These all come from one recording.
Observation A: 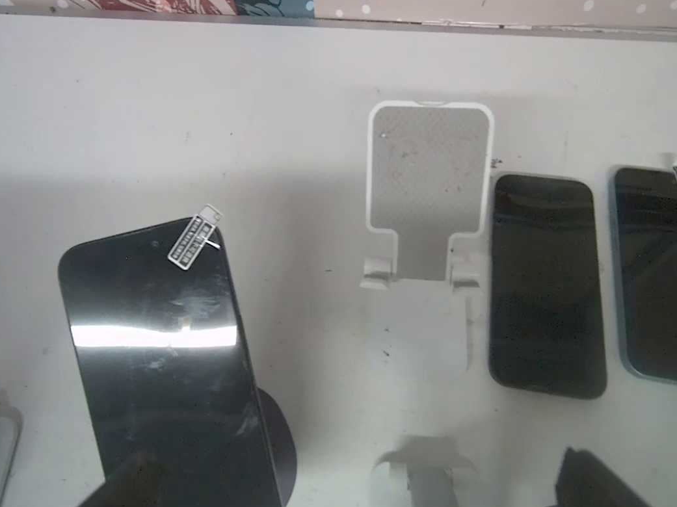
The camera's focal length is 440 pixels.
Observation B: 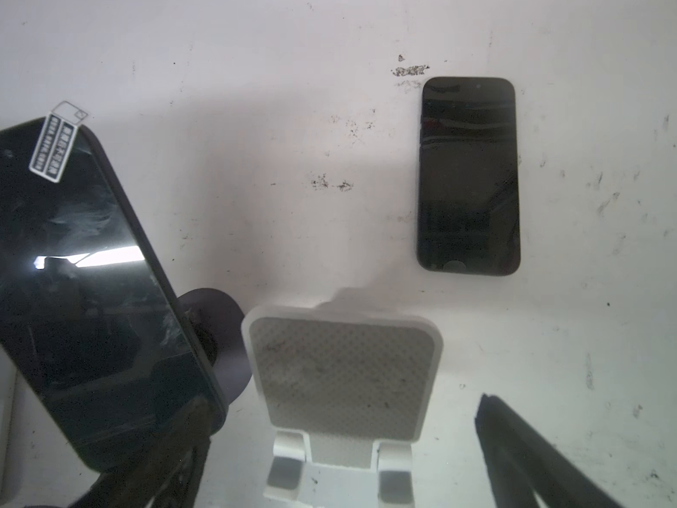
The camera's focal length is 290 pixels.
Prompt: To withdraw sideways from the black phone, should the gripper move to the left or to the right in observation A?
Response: right

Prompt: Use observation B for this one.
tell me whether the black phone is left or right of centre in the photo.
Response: right

